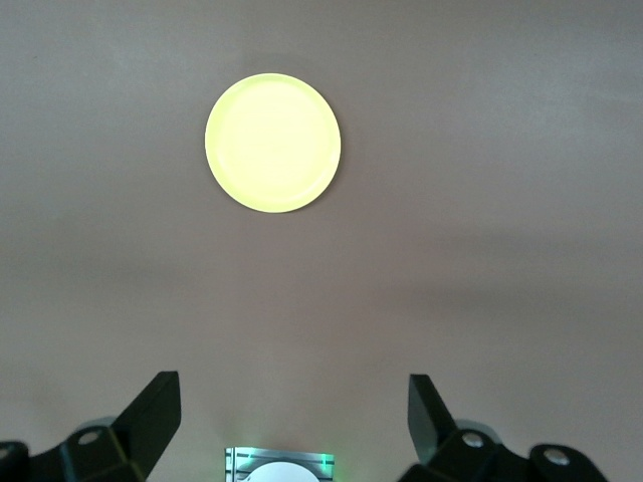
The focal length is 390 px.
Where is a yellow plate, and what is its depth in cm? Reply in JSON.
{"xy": [273, 145], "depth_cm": 54.2}
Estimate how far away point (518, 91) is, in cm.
51.8
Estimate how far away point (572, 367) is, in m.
0.627
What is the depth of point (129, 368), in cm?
64.5
